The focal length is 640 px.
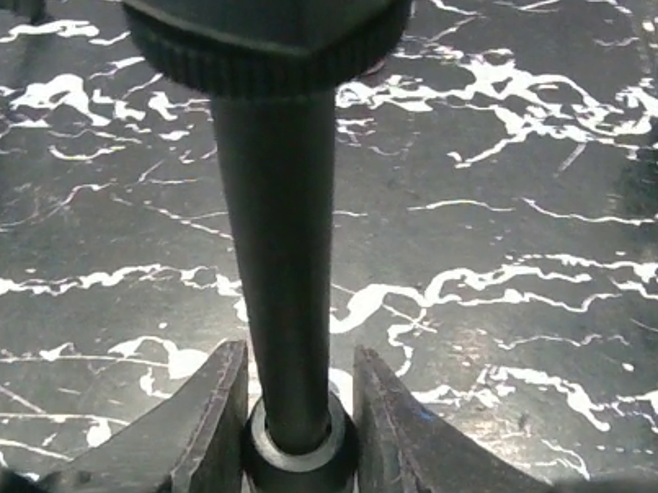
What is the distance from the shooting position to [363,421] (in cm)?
11.4

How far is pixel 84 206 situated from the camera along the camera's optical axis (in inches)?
12.89

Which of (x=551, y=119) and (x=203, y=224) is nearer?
(x=203, y=224)

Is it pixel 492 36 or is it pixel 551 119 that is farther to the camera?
pixel 492 36

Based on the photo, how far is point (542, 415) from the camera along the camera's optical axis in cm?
27.9

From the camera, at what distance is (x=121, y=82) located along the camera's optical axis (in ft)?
1.225

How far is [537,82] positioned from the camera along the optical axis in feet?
1.262

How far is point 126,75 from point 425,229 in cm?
19.6

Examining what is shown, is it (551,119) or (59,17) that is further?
(59,17)

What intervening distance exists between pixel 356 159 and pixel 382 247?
56 mm

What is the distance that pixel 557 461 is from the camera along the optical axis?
269mm

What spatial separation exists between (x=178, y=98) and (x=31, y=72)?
91mm

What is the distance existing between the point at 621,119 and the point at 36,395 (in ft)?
1.115

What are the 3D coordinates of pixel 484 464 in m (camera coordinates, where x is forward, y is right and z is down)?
(0.079, 0.019, 0.027)

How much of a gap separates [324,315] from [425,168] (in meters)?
0.267

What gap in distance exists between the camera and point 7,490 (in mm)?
33

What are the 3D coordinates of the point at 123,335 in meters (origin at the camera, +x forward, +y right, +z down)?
(0.291, -0.095, 0.041)

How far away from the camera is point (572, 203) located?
0.340 m

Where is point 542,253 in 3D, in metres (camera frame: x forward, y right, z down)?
(0.323, 0.107, 0.004)

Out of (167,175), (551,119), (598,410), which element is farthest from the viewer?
(551,119)

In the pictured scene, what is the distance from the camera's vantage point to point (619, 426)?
0.277 m

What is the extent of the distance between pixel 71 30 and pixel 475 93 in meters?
0.248

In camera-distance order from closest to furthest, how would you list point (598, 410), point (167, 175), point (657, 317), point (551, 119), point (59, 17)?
point (598, 410) < point (657, 317) < point (167, 175) < point (551, 119) < point (59, 17)
